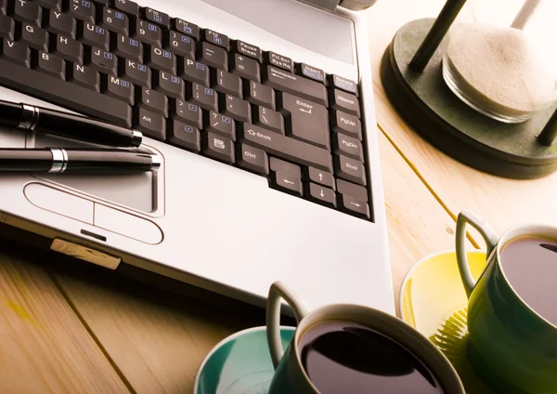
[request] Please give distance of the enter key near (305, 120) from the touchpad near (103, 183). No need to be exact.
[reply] I'd say 13 centimeters.
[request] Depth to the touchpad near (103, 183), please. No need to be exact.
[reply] I'd estimate 51 centimeters.
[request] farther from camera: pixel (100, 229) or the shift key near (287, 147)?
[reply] That would be the shift key near (287, 147).
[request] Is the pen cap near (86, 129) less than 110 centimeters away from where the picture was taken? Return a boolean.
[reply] true
